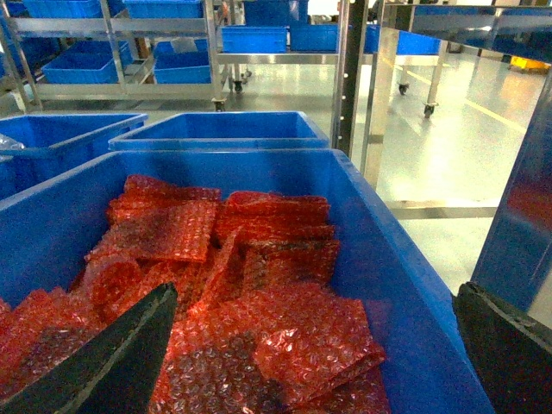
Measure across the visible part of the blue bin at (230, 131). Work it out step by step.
True size ≈ 35.5 cm
Endpoints: (131, 131), (322, 131)
Size in the image = 322 - 131 = 191 px
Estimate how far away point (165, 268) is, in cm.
35.7
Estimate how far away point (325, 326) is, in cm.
24.9
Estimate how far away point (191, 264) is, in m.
0.381
